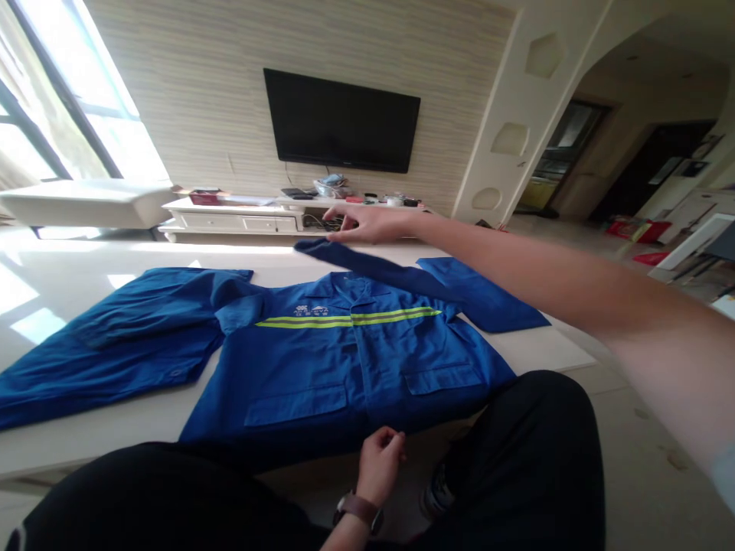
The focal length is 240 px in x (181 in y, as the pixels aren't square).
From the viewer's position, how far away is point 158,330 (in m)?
0.587

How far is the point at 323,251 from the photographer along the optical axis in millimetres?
420

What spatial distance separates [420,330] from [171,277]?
0.797 meters

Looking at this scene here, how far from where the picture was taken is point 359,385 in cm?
47.2

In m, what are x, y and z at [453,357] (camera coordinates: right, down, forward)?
(0.204, 0.258, 0.533)

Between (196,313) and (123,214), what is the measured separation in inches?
85.77

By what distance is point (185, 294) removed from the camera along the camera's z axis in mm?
727

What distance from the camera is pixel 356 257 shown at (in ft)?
1.375

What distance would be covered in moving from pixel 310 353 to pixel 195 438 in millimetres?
231

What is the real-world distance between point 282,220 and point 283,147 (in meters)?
0.724

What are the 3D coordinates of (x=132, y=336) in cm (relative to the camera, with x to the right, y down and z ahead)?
(-49.0, 17.3, 56.9)

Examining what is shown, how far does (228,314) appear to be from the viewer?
2.025 ft

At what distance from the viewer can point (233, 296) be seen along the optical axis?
66.0 centimetres

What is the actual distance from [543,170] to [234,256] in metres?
5.560

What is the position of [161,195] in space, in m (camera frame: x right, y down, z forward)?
(-1.389, -0.724, 1.848)

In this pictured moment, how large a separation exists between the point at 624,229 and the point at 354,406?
5293 millimetres

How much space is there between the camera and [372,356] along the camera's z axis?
534mm

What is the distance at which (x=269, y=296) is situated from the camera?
0.733 meters
